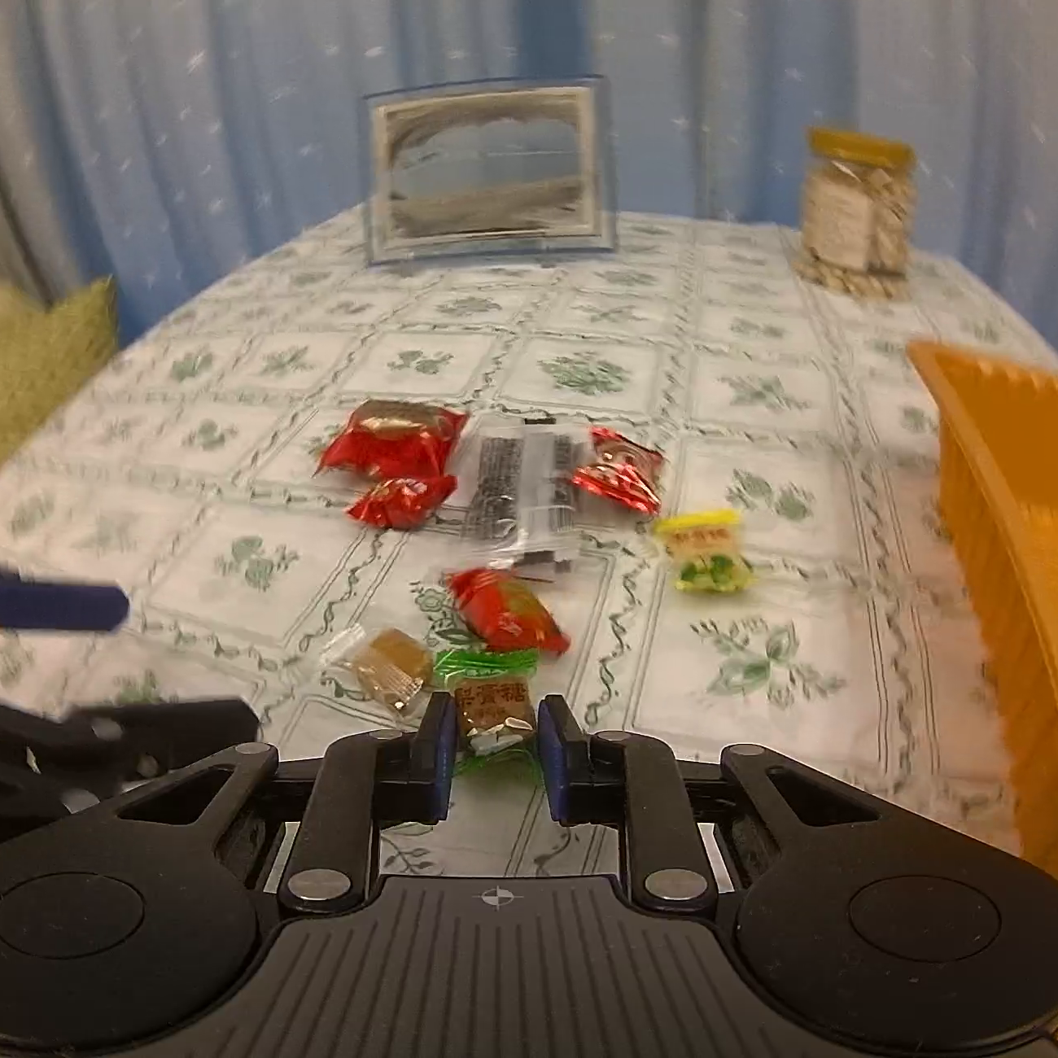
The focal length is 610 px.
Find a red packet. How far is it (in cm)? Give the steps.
Pixel: (400, 501)
Opposite edges: (351, 506), (443, 501)
Size in pixels = √((443 - 351)² + (506 - 501)²) = 92 px
Actual size ≈ 3.9 cm
Depth = focal length · actual size / size in pixels = 610 · 3.9 / 92 = 25.9 cm
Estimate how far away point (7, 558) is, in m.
0.272
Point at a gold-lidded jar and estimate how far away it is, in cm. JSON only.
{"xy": [857, 192], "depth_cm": 34.8}
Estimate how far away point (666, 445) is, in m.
0.273
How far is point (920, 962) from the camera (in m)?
0.037
